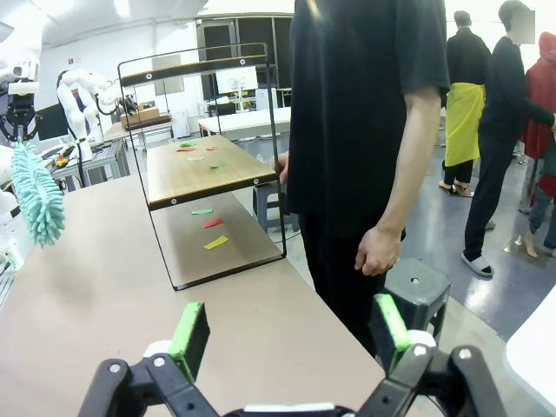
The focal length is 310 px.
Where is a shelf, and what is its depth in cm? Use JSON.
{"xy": [235, 170], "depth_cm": 52.5}
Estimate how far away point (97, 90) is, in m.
2.09
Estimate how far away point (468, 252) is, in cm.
184.2
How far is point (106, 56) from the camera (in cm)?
517.7
